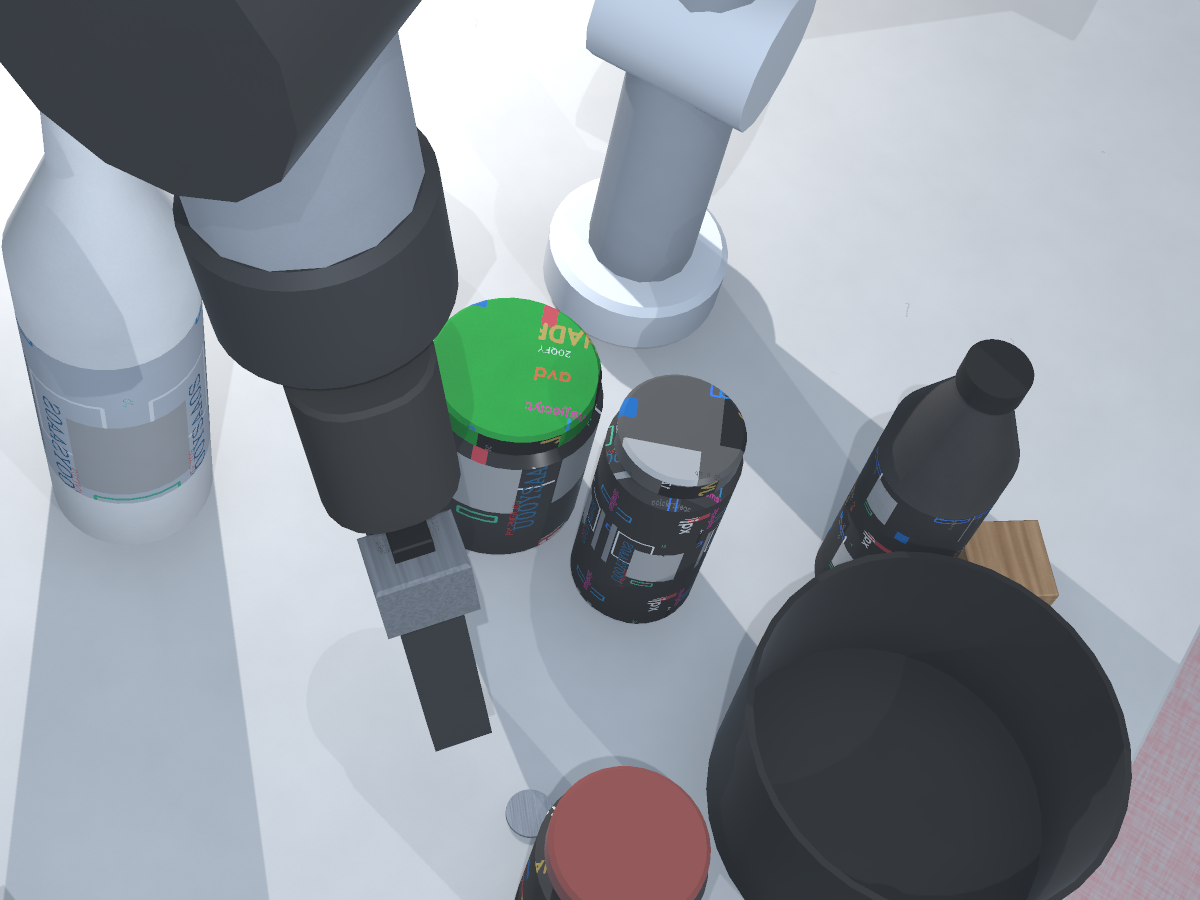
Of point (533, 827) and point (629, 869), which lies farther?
point (533, 827)

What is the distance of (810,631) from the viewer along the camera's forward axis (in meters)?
0.833

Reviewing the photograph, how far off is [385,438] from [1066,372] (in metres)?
0.641

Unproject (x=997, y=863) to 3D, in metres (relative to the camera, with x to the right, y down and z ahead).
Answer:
(0.186, 0.193, 0.819)

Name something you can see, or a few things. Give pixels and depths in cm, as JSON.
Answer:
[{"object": "bottle", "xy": [937, 462], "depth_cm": 76.1}]

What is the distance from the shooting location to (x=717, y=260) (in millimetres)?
942

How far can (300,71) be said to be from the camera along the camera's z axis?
1.038 feet

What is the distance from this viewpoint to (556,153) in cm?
101.0

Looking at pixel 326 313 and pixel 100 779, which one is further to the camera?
pixel 100 779

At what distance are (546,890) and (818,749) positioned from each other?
19.1cm

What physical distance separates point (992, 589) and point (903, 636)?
0.068 m

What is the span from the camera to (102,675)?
80.4 centimetres

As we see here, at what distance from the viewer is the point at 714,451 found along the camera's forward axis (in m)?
0.755

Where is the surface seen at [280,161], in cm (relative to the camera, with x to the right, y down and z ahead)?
(-6.0, -5.4, 33.1)

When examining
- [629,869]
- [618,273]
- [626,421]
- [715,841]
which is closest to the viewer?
[629,869]

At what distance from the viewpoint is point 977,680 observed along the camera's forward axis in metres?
0.856

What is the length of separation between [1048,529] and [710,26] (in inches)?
13.20

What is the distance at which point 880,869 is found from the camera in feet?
2.653
